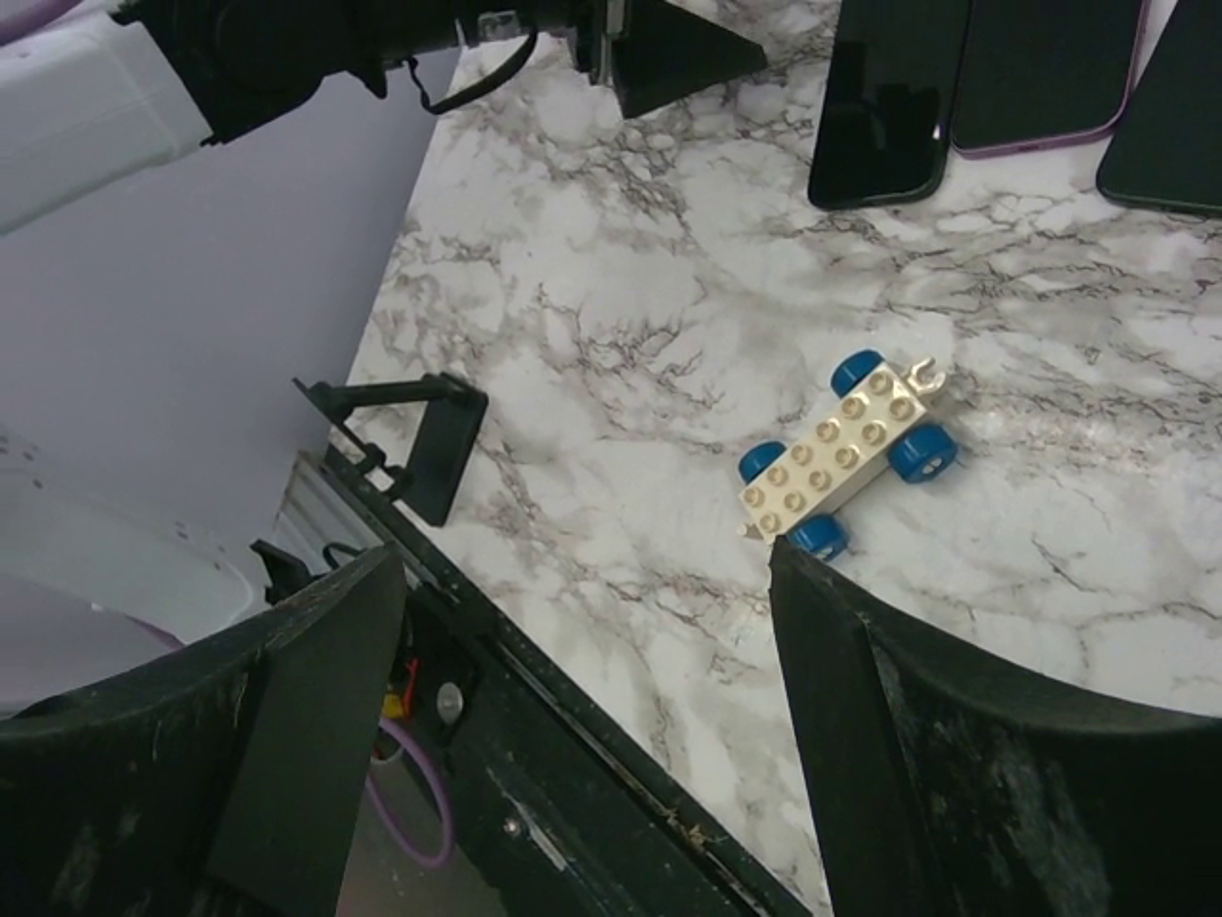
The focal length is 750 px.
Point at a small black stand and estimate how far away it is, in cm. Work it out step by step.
Pixel: (426, 482)
Endpoints: (311, 402), (467, 459)
Apparent size = √((467 - 311)² + (459 - 402)²) = 166 px
True size ≈ 12.1 cm
Distance from the camera = focal length × true size / apparent size = 750 × 12.1 / 166 = 54.7 cm
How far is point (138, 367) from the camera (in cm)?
66.7
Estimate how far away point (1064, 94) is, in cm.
31.4
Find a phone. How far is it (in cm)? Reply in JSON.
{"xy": [884, 125], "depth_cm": 37.1}
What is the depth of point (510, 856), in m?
0.480
